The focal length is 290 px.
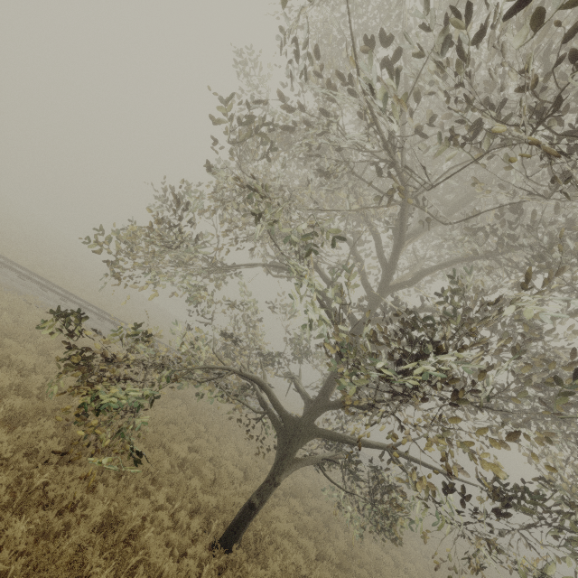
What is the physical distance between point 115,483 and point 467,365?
8517 millimetres

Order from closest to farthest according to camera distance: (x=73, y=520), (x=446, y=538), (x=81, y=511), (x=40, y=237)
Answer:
(x=73, y=520)
(x=81, y=511)
(x=446, y=538)
(x=40, y=237)

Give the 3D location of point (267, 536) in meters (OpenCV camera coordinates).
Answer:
(-0.61, 7.16, 8.35)

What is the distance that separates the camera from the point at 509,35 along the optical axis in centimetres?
640

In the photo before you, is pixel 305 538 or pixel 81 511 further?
pixel 305 538

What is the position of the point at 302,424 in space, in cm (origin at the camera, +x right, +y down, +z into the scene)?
(39, 379, 806)

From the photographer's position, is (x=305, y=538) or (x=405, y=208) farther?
(x=305, y=538)

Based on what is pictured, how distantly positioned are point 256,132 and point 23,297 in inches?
599

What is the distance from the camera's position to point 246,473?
12289 millimetres

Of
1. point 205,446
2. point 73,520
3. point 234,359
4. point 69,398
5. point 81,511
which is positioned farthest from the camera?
point 234,359

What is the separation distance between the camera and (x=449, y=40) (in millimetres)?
2689

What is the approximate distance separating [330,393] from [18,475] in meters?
7.29

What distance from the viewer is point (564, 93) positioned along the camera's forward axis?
4680mm

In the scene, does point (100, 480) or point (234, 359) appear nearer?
point (100, 480)

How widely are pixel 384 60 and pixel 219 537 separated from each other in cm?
1071

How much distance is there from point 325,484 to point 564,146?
1821cm

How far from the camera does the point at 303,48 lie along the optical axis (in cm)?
384

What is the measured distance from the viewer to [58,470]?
20.8ft

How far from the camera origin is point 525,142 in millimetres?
2711

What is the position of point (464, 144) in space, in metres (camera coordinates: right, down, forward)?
(2.05, -1.69, 3.37)

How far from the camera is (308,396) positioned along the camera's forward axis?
8.95 m

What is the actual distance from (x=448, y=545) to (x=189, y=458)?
22519 mm

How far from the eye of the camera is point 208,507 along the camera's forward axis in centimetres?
836
